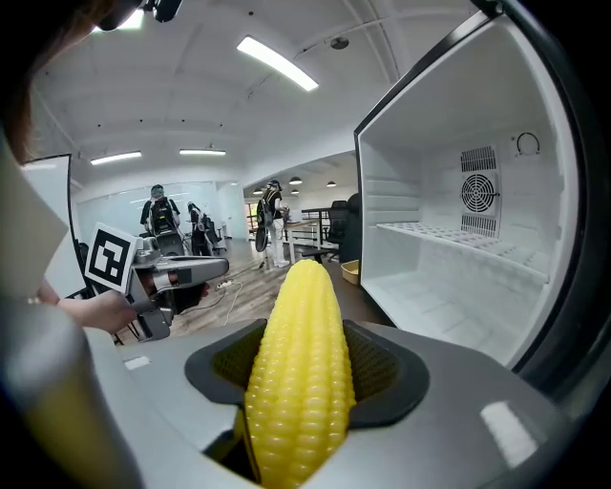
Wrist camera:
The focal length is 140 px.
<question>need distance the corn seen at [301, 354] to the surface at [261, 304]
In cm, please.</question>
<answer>Roughly 177.0 cm in a straight line.</answer>
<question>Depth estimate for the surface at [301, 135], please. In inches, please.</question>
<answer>Close to 115.6 in.</answer>
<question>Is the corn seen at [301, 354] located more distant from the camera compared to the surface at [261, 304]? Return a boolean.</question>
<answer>false</answer>
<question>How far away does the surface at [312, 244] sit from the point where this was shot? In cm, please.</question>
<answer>About 372.9 cm.</answer>
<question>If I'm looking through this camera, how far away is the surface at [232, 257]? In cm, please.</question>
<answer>Depth: 360.6 cm.</answer>
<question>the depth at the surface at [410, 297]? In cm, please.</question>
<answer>Roughly 30.4 cm.</answer>
